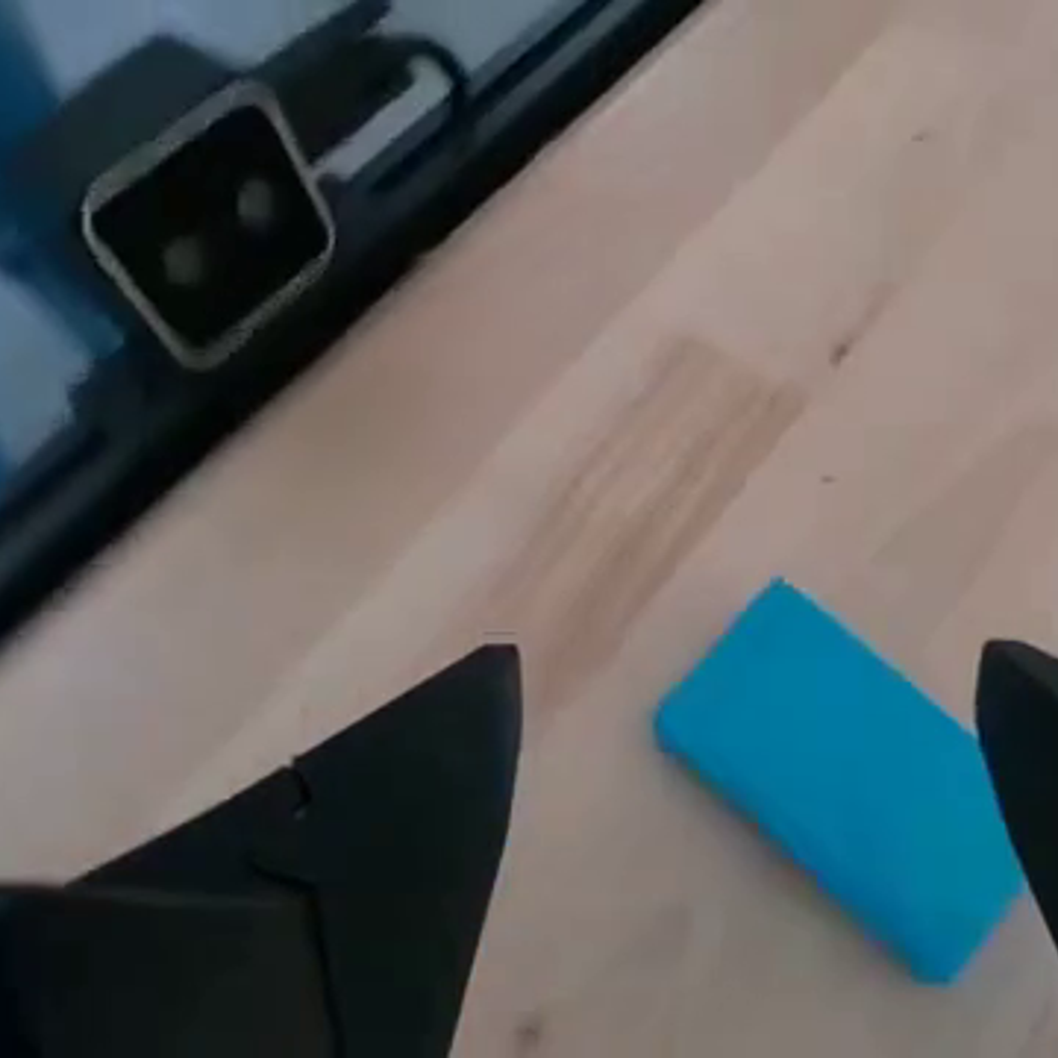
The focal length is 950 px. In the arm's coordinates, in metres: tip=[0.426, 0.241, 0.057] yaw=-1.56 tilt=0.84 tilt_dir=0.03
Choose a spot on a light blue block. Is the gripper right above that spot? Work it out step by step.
Light blue block: at (797, 721)
Spot straight below the gripper: (744, 783)
Offset right in the picture ≈ 0.009 m
Offset up in the picture ≈ 0.010 m
Picture right, in the arm's axes = (cos(yaw), sin(yaw)) = (cos(-1.56), sin(-1.56)) = (0.011, -1.000)
Picture up, in the arm's axes = (-sin(yaw), cos(yaw)) = (1.000, 0.011)
Move = offset right × picture right + offset up × picture up = 0.009 × (0.011, -1.000) + 0.010 × (1.000, 0.011) = (0.010, -0.009) m
Target = tip + move = (0.426, 0.241) + (0.010, -0.009) = (0.436, 0.232) m
Distance to move = √(0.010² + (-0.009)²) = 0.013 m
Lined up (within 0.02 m)? 0.013 < 0.02, so yes
